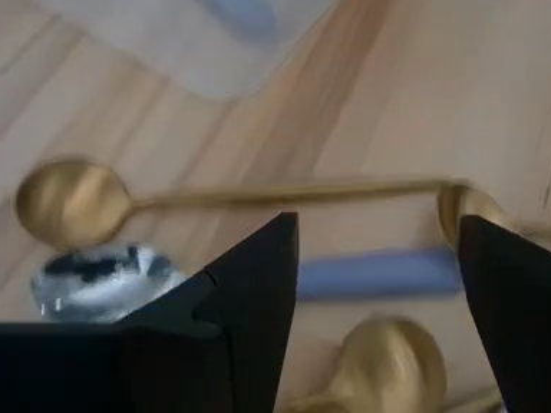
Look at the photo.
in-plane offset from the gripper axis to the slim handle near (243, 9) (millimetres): left 65; up 46
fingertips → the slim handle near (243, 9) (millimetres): 186
